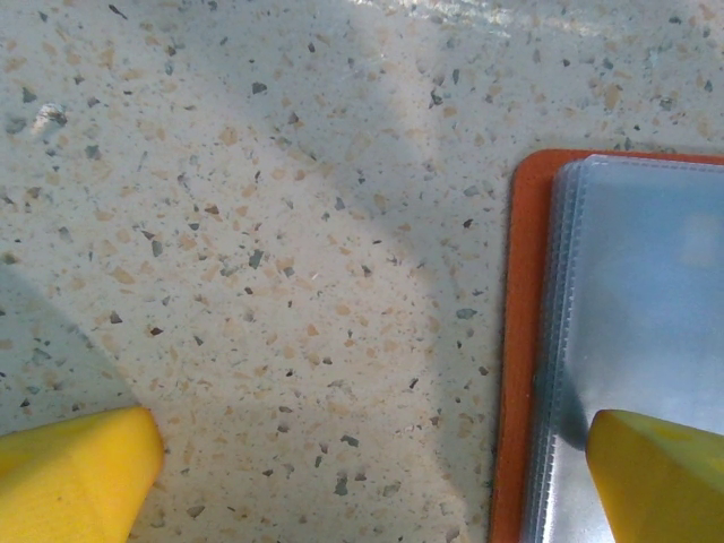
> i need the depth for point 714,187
3.7 in or so.
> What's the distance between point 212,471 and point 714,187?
About 4.9 in.
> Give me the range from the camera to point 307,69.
The camera is 3.6 in from point 307,69.
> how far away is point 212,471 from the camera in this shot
Estimated at 3.7 in.
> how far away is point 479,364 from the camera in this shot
4.0 in, roughly.
